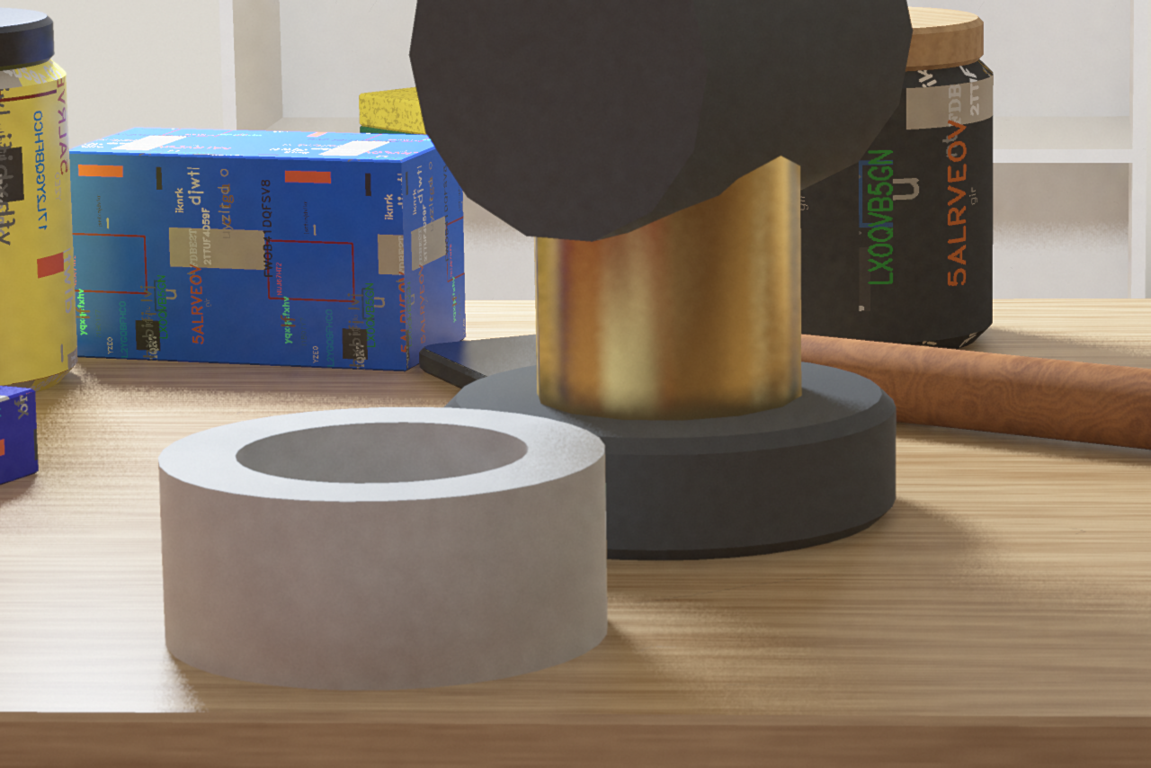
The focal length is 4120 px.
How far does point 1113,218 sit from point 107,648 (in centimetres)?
236.2

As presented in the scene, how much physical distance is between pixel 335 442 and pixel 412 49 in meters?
0.129

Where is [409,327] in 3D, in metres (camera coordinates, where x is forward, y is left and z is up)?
(1.427, 0.057, 0.019)

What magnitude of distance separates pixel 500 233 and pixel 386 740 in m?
2.423

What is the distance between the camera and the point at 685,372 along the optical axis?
1.162 metres

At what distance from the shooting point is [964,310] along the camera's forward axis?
1.442 metres

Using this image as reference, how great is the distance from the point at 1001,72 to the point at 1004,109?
0.099 ft

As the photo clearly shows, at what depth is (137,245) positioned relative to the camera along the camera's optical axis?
1.448 m

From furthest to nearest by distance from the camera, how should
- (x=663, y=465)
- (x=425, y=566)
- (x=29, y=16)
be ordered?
(x=29, y=16) → (x=663, y=465) → (x=425, y=566)

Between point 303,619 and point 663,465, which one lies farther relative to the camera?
point 663,465

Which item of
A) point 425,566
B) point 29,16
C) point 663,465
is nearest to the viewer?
point 425,566

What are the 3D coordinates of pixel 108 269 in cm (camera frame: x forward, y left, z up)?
(145.3, 16.5, 4.0)

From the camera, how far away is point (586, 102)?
113.5 cm

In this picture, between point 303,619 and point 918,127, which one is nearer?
point 303,619

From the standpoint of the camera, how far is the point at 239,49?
323.5 cm

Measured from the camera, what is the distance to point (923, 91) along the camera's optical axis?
1.417m

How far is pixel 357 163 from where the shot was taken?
1.417 meters

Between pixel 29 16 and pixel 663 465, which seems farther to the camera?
pixel 29 16

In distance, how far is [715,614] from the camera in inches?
42.86

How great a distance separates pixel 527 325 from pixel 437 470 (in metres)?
0.409

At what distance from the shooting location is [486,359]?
1403 mm

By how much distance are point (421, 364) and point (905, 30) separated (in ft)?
0.951

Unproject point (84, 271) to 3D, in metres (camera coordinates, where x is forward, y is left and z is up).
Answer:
(1.456, 0.174, 0.040)
